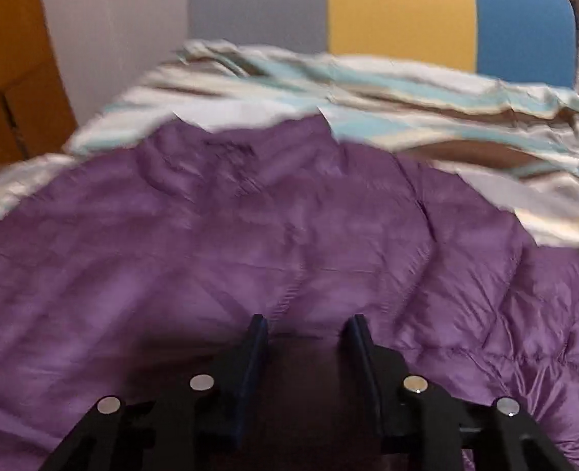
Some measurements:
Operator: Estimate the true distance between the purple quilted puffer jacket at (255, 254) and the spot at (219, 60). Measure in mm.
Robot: 654 mm
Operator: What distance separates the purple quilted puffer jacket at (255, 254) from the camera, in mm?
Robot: 176 mm
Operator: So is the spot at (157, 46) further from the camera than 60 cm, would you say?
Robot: yes
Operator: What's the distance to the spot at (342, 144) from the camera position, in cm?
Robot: 23.5 cm
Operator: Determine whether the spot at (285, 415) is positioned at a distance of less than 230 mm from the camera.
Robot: yes
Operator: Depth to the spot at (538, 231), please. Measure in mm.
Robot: 197 mm
